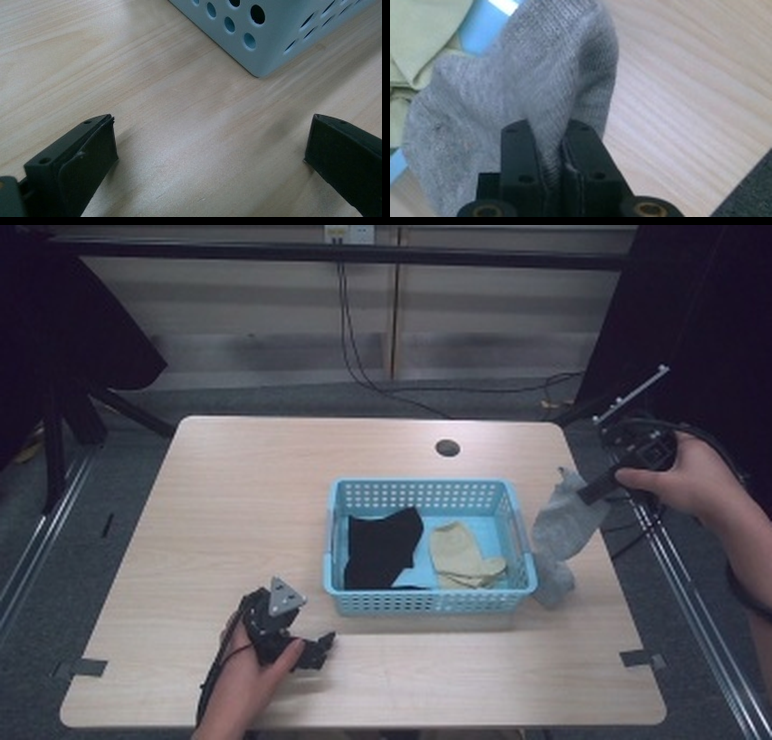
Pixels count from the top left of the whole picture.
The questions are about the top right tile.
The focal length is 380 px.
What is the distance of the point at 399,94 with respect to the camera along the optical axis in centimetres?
26.7

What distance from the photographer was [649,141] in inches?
11.30

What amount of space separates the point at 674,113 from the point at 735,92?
4.4 centimetres

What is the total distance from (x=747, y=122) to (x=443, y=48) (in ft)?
0.73

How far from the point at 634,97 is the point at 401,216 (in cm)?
19.7

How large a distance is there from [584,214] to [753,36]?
25.8cm

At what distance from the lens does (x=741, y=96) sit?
0.959 ft

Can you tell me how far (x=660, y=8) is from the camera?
0.29m

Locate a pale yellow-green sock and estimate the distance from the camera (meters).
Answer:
(403,30), 0.267 meters

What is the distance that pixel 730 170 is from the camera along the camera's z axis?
0.29 meters

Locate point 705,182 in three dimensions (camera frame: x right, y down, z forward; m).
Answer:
(0.086, 0.052, 0.286)

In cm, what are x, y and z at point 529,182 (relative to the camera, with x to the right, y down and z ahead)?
(-1.1, 1.5, 7.9)

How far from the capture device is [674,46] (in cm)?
29.3

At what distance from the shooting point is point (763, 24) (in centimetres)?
29.7

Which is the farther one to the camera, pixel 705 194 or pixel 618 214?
pixel 705 194

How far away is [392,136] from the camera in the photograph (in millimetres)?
251

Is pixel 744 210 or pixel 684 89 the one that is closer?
pixel 684 89

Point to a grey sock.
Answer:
(526, 106)
